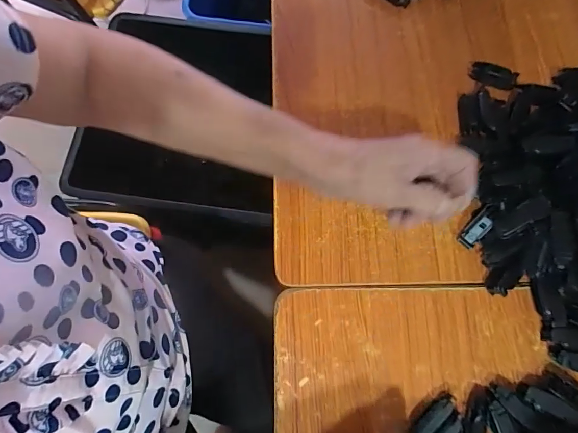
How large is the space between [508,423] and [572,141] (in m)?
0.27

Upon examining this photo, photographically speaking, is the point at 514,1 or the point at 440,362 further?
the point at 514,1

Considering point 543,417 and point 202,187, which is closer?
point 543,417

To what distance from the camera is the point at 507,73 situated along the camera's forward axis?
1.331ft

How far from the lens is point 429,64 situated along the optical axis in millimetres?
422

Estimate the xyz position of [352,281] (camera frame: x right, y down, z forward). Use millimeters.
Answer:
(61, 63, 355)

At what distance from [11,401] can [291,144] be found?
9.38 inches

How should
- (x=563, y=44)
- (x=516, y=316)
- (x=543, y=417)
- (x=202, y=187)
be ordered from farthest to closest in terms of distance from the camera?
1. (x=202, y=187)
2. (x=563, y=44)
3. (x=516, y=316)
4. (x=543, y=417)

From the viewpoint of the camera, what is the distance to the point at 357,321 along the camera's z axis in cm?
34.4

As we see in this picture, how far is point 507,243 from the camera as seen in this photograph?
348 mm

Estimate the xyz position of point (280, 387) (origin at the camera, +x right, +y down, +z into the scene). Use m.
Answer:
(-0.007, 0.154, 0.330)

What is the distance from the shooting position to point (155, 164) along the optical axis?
983 mm

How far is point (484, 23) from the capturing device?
1.450ft

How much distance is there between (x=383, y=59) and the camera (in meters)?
0.42

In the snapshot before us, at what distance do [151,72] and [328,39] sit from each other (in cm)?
23.0

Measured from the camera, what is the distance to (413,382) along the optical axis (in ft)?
1.09

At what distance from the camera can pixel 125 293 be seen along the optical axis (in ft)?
1.09

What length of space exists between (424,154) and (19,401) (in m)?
0.31

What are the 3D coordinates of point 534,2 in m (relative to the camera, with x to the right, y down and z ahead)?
(0.299, -0.260, 0.446)

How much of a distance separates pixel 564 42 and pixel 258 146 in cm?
40.3

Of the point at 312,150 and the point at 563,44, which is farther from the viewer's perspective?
the point at 563,44

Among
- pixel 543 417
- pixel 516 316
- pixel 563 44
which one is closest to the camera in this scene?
pixel 543 417

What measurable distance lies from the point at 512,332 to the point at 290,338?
0.672ft
